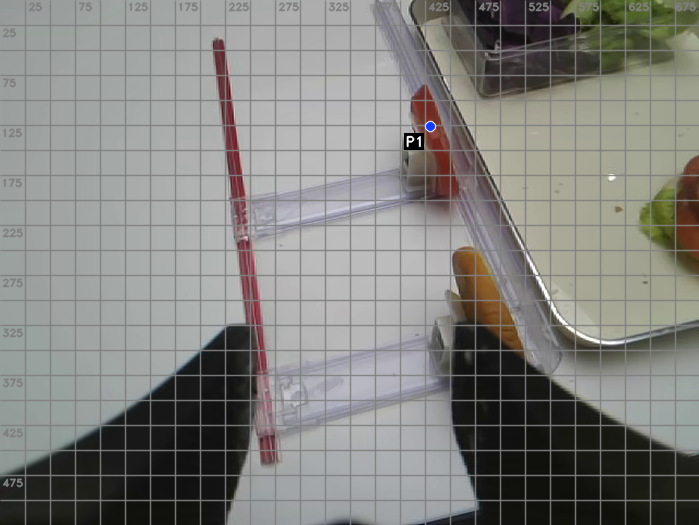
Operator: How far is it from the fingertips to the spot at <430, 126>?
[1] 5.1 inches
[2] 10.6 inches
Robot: 2
